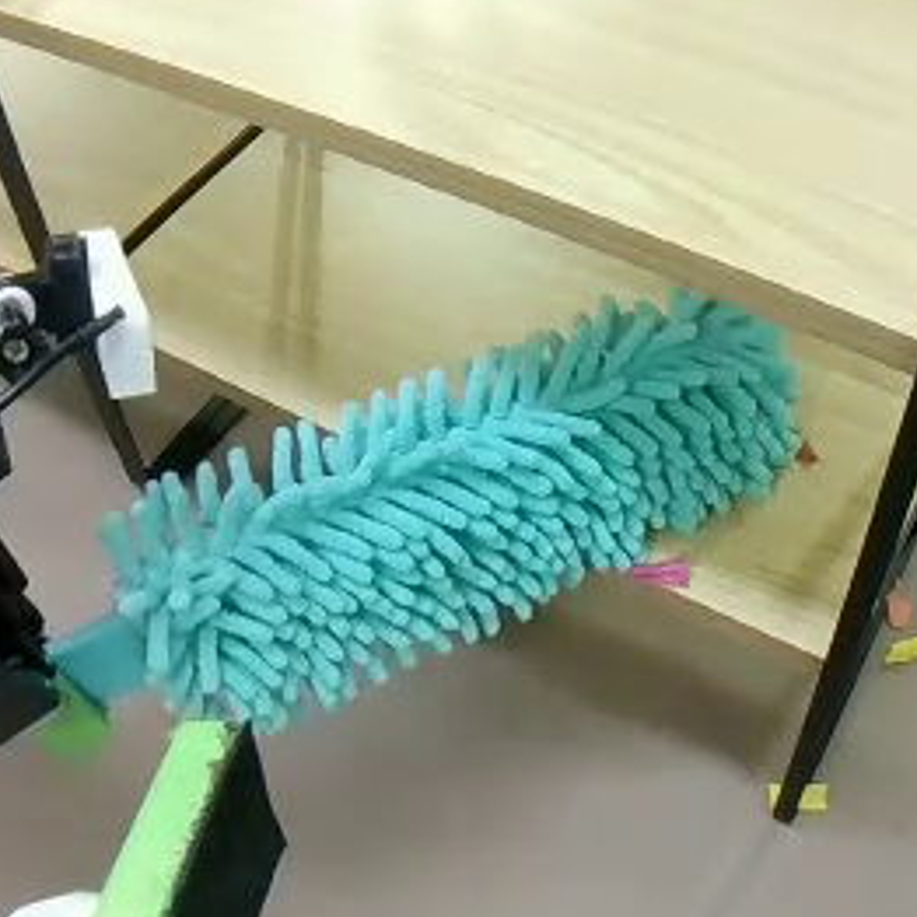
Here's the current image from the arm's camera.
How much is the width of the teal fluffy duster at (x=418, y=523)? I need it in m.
0.097 meters

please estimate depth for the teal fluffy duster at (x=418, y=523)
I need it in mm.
451 millimeters

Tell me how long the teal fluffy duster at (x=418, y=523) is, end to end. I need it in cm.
27.5 centimeters

